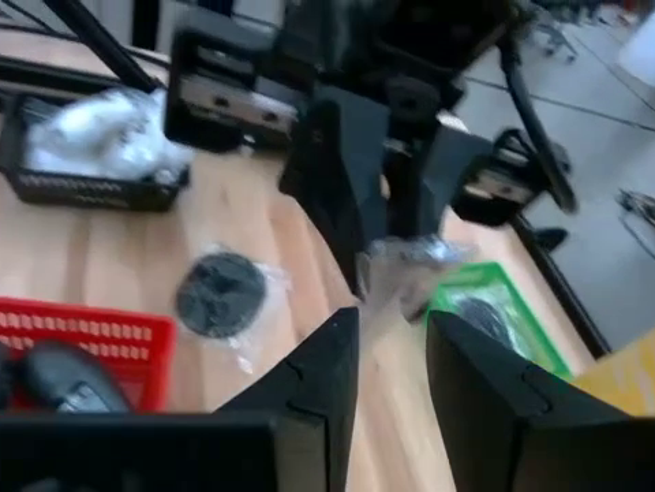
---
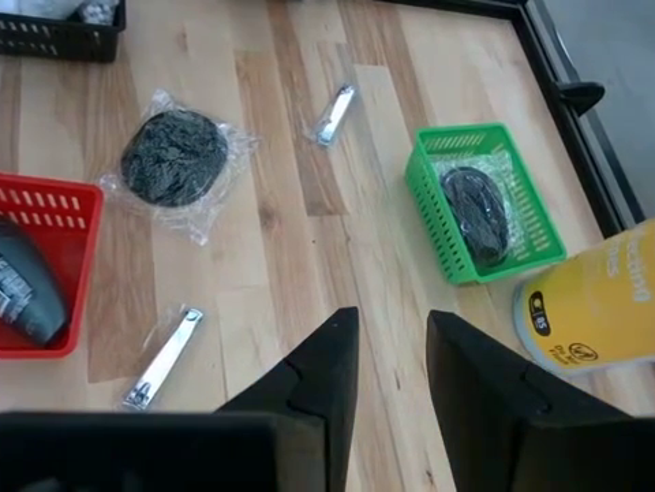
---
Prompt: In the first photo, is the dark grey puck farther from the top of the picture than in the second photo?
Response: Yes

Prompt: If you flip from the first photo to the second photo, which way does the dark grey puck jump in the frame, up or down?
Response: Up

